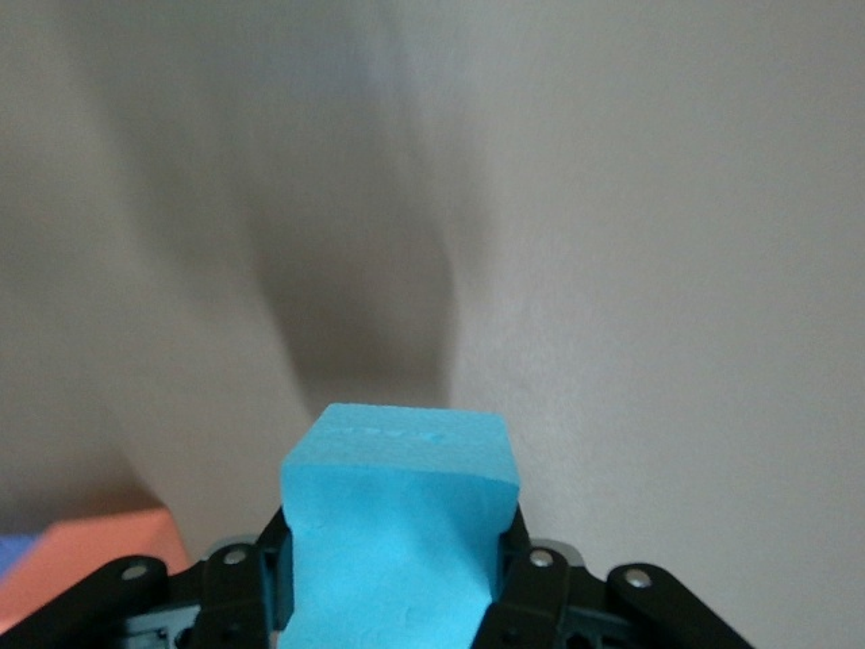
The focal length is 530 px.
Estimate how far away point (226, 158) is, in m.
0.21
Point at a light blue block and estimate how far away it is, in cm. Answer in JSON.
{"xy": [400, 494], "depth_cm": 12.2}
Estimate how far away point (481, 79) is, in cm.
19.9
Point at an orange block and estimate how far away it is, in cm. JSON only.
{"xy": [73, 548], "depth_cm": 23.8}
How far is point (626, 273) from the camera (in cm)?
22.2
